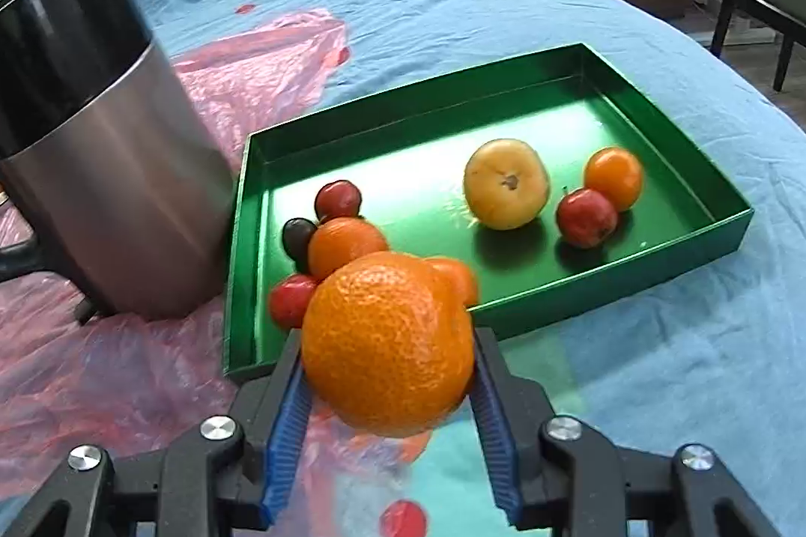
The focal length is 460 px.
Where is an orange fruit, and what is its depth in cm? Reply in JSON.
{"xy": [388, 332], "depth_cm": 9.3}
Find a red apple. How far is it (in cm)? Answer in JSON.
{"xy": [588, 216], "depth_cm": 23.3}
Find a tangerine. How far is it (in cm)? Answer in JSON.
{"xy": [613, 173], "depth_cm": 24.4}
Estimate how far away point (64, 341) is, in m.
0.270
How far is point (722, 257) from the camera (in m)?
0.213
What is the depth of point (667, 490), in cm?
6.1
